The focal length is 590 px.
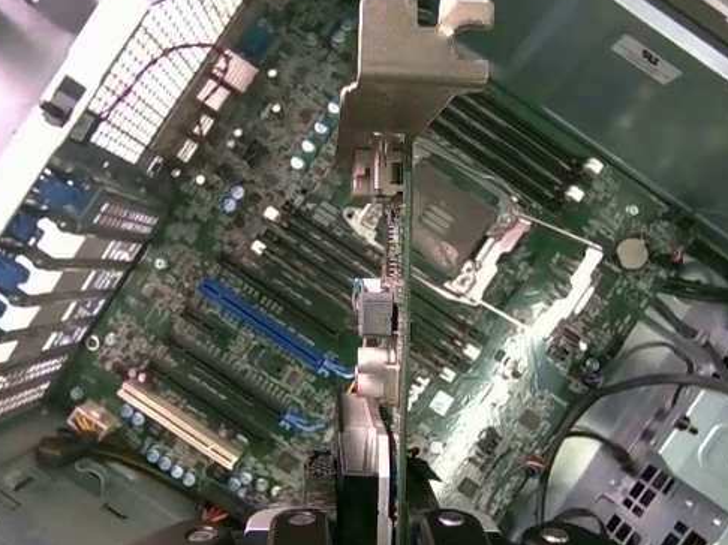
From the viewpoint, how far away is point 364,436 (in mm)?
140

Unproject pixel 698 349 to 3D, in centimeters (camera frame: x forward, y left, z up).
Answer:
(39.3, -22.0, -5.1)

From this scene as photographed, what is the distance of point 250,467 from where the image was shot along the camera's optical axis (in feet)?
1.210

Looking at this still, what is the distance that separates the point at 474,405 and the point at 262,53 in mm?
259

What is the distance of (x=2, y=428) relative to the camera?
31.3cm

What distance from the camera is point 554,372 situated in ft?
1.242

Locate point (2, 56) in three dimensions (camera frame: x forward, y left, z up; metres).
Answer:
(0.381, 0.239, 0.143)

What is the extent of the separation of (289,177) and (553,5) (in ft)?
0.584

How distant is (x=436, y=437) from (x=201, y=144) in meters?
0.236

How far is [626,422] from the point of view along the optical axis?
395 mm

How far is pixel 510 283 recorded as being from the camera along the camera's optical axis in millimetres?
376

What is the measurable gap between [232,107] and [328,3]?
0.304 ft

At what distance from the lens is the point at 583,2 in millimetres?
248

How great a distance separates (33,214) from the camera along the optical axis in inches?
10.02

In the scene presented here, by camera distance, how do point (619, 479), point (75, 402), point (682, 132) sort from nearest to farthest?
point (682, 132) → point (75, 402) → point (619, 479)

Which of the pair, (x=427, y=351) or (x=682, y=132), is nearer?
(x=682, y=132)

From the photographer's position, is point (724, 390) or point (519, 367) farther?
point (519, 367)

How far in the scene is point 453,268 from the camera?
0.373 metres

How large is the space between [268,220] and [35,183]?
0.531 ft

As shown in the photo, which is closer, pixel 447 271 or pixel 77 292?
pixel 77 292

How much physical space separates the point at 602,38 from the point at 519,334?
0.179 meters

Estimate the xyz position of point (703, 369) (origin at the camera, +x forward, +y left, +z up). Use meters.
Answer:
(0.391, -0.222, -0.063)

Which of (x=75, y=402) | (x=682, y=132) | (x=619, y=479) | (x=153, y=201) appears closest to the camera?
(x=682, y=132)
